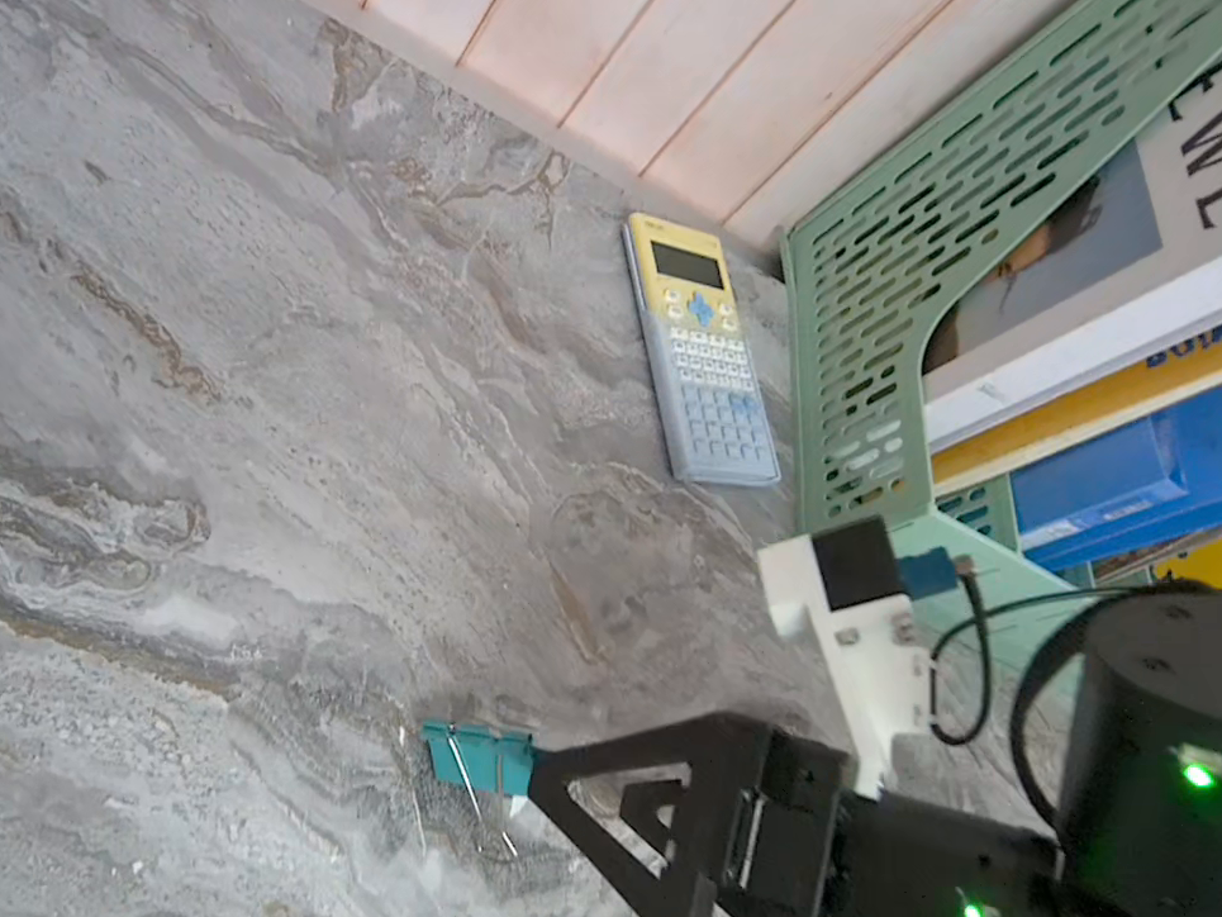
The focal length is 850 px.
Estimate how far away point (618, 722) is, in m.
0.415
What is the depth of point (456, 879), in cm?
35.0
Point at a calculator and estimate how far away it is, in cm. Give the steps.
Location: (716, 428)
Edges: (671, 222), (729, 485)
Apparent span = sqrt((729 - 671)^2 + (485 - 222)^2) = 269 px
Actual span: about 16.0 cm
Depth = focal length * actual span / apparent span = 850 * 16.0 / 269 = 50.6 cm
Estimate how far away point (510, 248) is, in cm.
47.2
